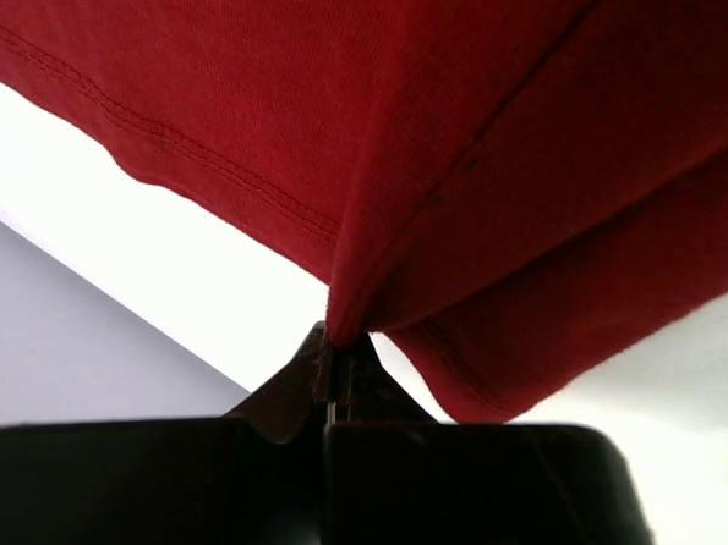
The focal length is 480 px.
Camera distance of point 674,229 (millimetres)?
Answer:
82 millimetres.
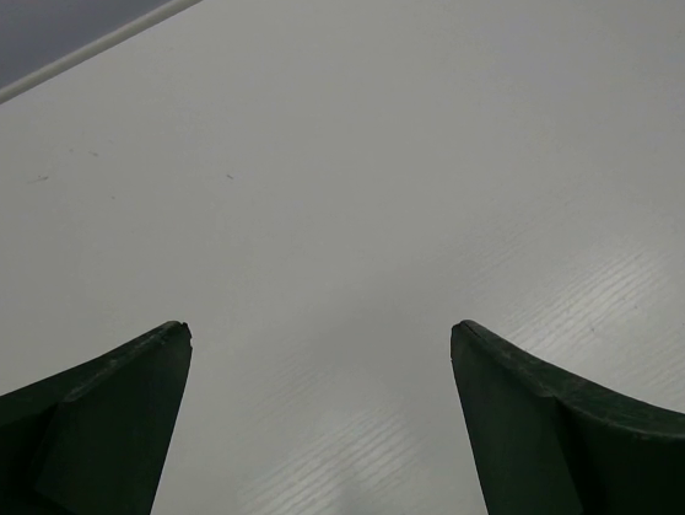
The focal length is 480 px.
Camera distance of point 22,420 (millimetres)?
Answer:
73 millimetres.
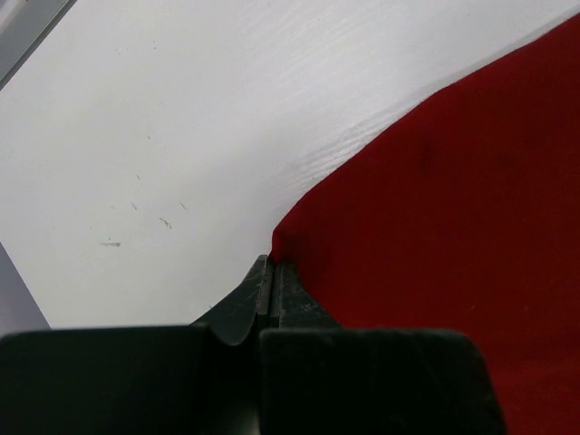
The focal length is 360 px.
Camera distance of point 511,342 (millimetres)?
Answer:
160 millimetres.
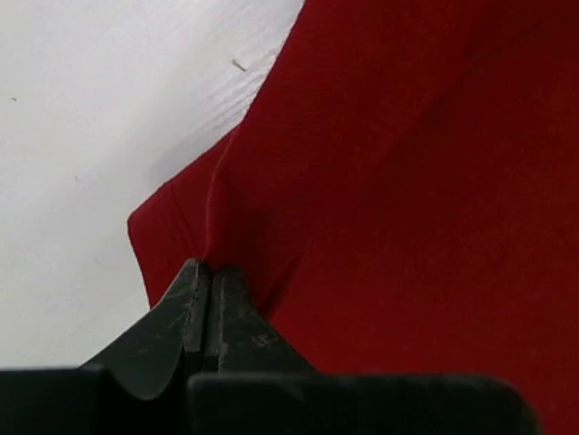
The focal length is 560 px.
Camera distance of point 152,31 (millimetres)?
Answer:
217 millimetres.
